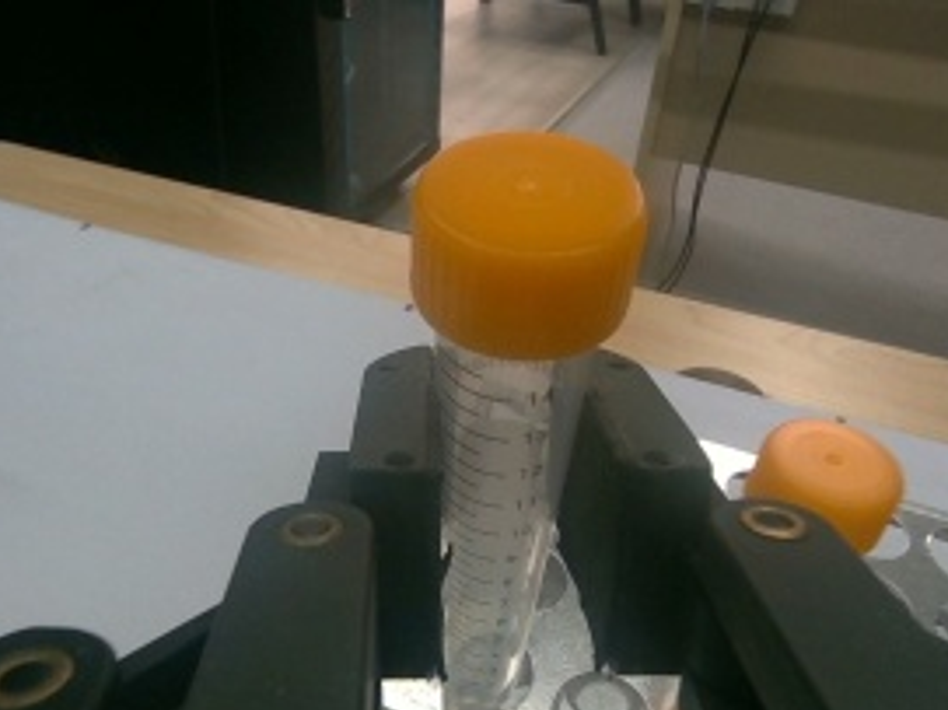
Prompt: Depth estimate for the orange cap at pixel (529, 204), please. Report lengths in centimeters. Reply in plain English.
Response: About 5.9 cm.

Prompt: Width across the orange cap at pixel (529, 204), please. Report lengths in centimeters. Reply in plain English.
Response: About 1.8 cm.

